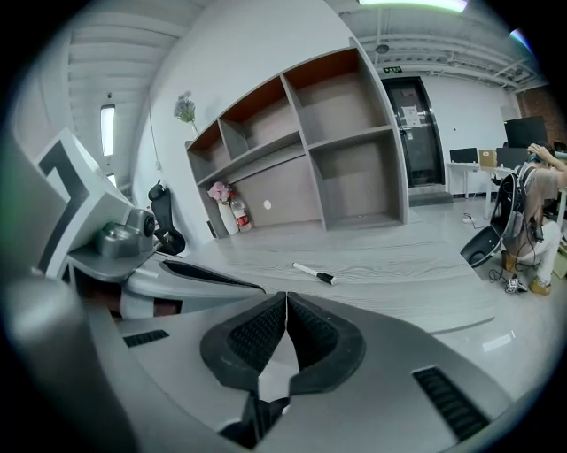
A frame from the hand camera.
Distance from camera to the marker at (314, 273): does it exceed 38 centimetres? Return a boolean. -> false
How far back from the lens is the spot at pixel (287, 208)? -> 62.7 centimetres
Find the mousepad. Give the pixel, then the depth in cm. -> This photo doesn't show any mousepad.
